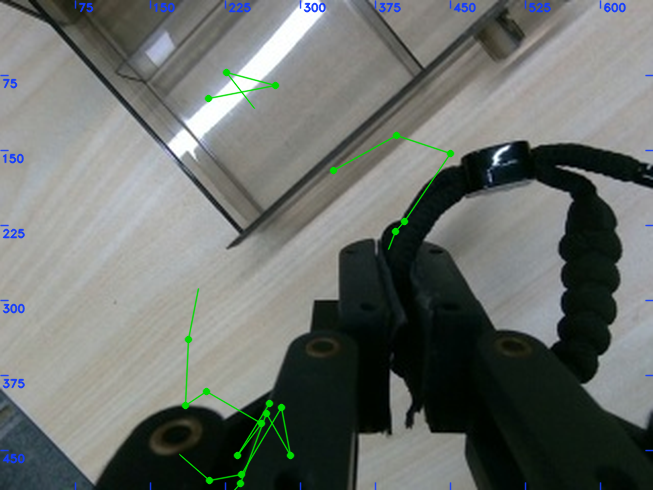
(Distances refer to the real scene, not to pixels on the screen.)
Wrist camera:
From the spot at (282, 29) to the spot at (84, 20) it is 7.2 cm.
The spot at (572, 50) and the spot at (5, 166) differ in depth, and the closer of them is the spot at (572, 50).
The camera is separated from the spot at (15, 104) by 17.4 cm.
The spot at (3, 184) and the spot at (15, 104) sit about 3.1 cm from each other.
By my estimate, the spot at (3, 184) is 18.0 cm from the camera.
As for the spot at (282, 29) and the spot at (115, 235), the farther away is the spot at (115, 235).
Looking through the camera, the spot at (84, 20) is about 16.2 cm away.
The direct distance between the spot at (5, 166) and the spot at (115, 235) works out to 5.1 cm.
